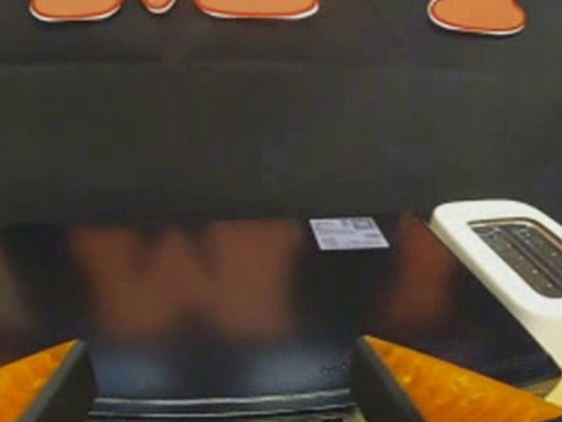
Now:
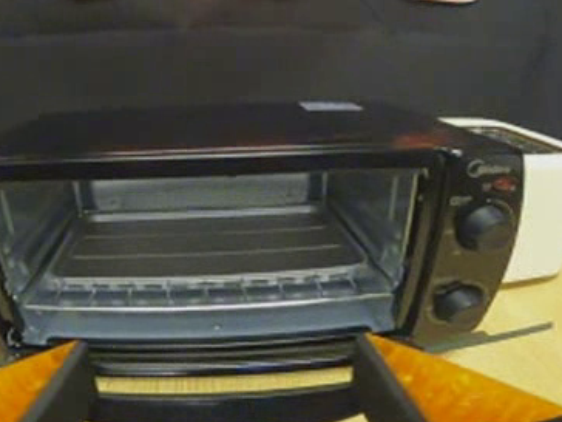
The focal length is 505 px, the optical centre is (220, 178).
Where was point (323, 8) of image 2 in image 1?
[342, 39]
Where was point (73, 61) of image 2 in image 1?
[46, 94]
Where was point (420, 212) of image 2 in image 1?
out of view
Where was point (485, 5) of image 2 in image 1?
[529, 39]
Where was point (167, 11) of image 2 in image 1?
[153, 41]
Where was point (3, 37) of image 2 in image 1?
out of view
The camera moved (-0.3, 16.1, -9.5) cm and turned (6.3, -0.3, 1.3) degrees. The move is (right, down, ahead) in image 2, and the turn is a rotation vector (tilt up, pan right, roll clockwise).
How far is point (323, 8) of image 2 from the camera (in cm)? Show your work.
Match in image 1: (342, 39)
Lens distortion: too large to triangulate
Depth by eye ≈ 72.5 cm
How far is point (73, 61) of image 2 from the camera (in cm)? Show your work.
Match in image 1: (46, 94)
Lens distortion: too large to triangulate
Depth by eye ≈ 76.1 cm
